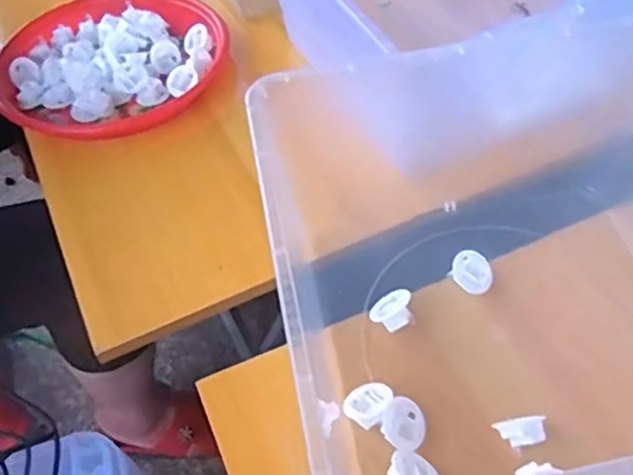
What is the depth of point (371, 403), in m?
0.428
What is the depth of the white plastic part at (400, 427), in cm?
41.9
